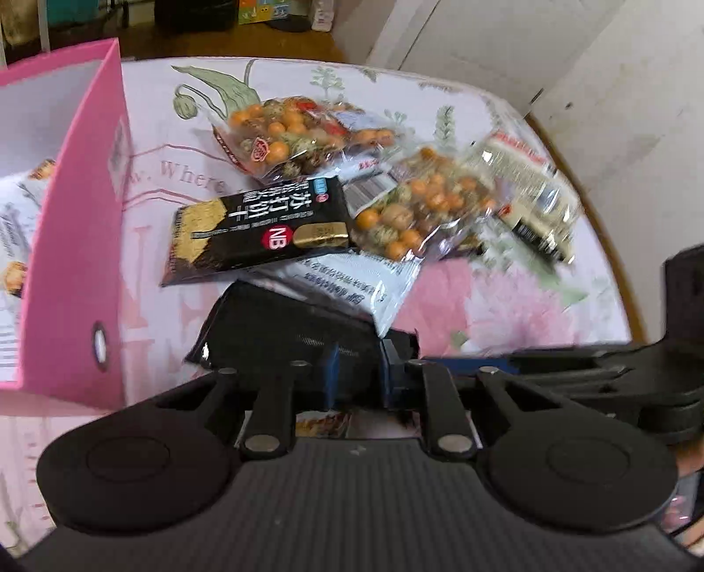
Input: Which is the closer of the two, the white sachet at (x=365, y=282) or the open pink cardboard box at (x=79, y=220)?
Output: The open pink cardboard box is the nearer one.
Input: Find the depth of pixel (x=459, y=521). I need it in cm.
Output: 3.9 cm or so.
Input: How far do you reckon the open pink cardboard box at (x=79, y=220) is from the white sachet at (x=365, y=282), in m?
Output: Approximately 0.154 m.
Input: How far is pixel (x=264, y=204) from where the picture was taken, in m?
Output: About 0.195 m.
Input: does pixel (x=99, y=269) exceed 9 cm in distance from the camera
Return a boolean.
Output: true
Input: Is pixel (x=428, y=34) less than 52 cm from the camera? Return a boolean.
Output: false
